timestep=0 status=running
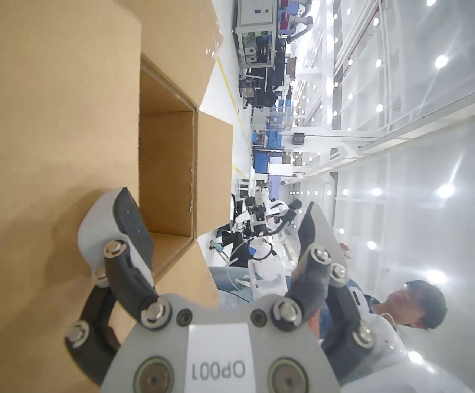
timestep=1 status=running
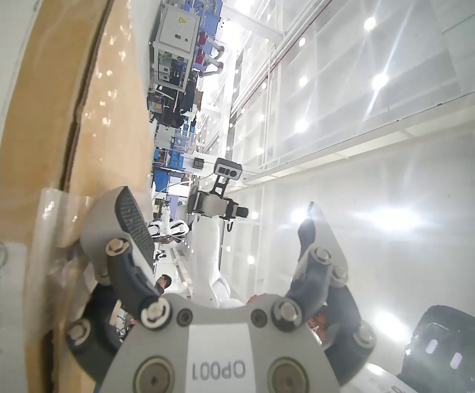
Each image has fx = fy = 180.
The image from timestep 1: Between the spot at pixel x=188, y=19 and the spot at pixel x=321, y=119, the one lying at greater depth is the spot at pixel x=321, y=119.
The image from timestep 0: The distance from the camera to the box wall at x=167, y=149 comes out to 12.9in.
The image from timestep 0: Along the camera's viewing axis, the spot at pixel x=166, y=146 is 12.9in out.
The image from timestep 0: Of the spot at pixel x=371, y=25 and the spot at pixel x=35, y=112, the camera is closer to the spot at pixel x=35, y=112.
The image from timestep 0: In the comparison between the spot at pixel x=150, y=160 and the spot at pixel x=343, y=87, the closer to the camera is the spot at pixel x=150, y=160.
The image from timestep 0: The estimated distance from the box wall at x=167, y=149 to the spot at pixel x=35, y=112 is 9.6in.
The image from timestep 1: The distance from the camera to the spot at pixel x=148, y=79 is 163.5in.
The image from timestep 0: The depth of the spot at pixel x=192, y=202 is 13.0in.
